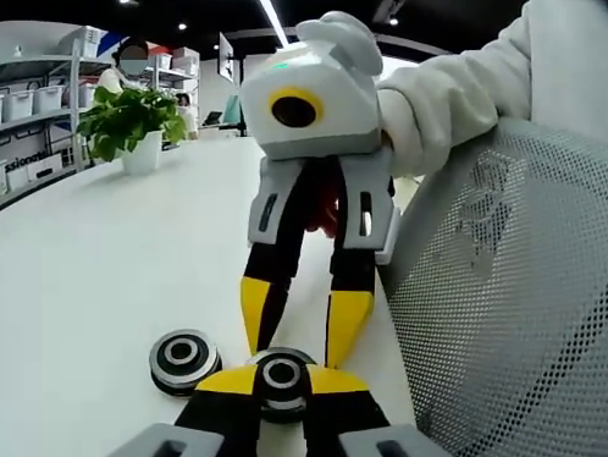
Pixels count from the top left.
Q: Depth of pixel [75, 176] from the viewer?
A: 785 mm
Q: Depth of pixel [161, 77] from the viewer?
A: 3197 mm
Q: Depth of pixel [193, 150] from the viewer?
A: 1106 mm
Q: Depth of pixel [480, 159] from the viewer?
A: 198 mm
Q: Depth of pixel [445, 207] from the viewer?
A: 224 mm
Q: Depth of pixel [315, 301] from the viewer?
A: 203 mm
